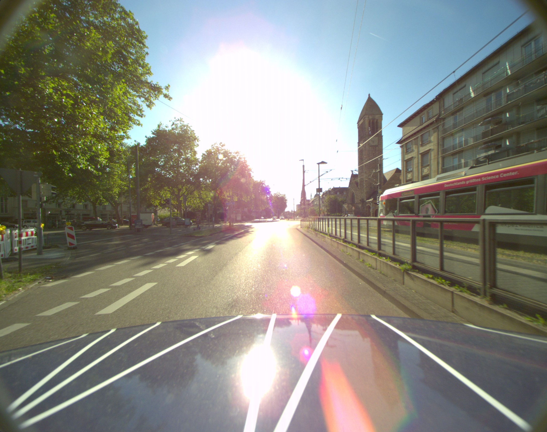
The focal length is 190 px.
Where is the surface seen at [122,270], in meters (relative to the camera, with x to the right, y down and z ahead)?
(-5.05, 1.74, 6.40)

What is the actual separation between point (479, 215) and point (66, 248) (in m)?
21.4

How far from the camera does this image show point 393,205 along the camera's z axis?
1423cm

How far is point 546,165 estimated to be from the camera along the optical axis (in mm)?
5886

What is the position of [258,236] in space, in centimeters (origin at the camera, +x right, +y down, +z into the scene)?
(-125, 145, 1492)

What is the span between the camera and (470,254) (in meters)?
6.75

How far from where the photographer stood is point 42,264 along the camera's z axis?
23.9ft

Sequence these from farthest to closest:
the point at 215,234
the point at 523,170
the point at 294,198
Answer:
the point at 294,198, the point at 215,234, the point at 523,170

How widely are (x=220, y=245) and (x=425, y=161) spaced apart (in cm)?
3602

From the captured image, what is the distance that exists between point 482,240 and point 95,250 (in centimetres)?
1447

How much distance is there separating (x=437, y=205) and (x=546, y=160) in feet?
13.3

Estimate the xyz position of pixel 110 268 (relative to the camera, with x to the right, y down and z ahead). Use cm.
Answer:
(-566, 175, 663)

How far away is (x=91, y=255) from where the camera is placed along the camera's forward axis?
29.7 ft

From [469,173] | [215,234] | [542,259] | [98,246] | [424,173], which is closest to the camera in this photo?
[542,259]

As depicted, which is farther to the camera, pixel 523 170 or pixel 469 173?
pixel 469 173

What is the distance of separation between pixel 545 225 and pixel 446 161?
28.3 m

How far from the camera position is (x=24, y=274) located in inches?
235

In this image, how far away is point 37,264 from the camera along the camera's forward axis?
7367mm

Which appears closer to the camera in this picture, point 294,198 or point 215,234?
point 215,234

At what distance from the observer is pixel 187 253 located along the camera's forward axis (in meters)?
8.83

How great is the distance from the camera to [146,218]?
30.5 meters

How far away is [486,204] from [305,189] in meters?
17.3

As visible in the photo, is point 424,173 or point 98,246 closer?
point 98,246
